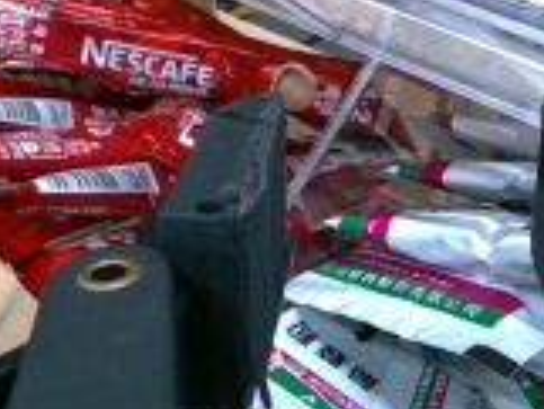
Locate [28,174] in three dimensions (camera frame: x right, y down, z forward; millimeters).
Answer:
(-62, -8, 197)

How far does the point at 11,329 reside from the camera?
427mm

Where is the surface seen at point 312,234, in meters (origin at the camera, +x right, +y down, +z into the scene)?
(0.011, 0.008, 0.194)

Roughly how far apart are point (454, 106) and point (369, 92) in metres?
0.028

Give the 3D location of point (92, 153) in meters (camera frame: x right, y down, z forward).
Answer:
(-0.048, -0.014, 0.205)

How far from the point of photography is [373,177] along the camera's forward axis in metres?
0.199

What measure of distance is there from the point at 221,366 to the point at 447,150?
0.133 meters

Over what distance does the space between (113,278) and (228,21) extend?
16.5 cm

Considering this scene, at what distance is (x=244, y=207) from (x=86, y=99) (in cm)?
18.9

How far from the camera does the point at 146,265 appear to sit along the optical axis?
7.6cm

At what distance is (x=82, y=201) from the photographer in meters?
0.189

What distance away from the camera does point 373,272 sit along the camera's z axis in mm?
182

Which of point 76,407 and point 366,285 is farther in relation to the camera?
point 366,285

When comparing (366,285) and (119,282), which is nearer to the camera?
(119,282)

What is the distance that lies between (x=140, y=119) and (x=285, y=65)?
45 millimetres

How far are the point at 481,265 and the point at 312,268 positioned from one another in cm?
4.8

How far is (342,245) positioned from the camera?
0.191 m

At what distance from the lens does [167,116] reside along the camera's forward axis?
209 mm

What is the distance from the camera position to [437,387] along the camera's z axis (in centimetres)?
17.2

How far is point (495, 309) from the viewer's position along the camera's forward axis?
15.4 centimetres
